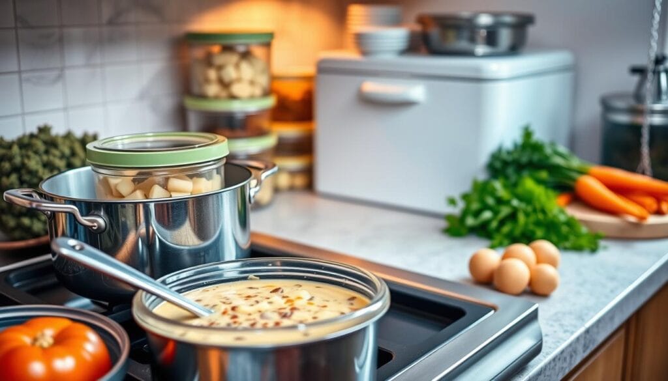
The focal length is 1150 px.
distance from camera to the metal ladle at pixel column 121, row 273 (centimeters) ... 108
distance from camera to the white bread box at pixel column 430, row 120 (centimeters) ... 185
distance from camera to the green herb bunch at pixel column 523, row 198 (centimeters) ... 172
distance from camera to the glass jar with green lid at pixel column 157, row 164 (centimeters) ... 124
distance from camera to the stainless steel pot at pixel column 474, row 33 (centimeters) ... 186
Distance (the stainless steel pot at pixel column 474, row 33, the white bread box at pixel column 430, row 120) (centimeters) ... 16
